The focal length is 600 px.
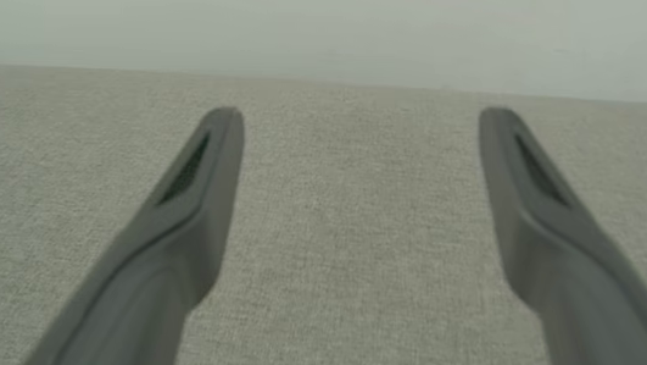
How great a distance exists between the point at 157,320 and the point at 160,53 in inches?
26.73

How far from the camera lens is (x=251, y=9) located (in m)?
0.657

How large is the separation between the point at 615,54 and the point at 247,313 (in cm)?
51.6

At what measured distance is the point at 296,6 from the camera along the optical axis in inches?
25.43

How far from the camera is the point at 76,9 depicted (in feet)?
2.288

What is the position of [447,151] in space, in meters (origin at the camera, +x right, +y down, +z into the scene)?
(0.084, -0.021, 0.399)

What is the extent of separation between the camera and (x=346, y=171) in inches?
14.91

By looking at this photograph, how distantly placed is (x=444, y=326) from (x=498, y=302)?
0.032 m

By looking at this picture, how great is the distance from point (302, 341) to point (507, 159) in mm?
204

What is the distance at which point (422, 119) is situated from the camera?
1.441 feet

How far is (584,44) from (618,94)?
2.93 inches

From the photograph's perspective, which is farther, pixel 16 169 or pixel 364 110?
pixel 364 110

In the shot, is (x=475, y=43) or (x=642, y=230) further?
(x=475, y=43)

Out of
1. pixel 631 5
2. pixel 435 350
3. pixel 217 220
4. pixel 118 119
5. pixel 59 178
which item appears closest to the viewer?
pixel 217 220

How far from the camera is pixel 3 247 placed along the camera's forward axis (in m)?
0.331

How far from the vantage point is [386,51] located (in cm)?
65.9

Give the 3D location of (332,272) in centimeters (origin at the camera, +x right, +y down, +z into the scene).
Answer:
(0.5, 4.4, 30.9)

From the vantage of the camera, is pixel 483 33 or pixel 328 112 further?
pixel 483 33

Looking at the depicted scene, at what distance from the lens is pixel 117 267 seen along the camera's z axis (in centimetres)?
8.0

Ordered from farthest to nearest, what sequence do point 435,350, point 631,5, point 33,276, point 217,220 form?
1. point 631,5
2. point 33,276
3. point 435,350
4. point 217,220

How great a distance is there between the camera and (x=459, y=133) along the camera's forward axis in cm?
42.0

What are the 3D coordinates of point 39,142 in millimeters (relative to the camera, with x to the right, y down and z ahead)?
(-193, -28, 415)

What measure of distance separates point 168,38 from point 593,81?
0.492 metres
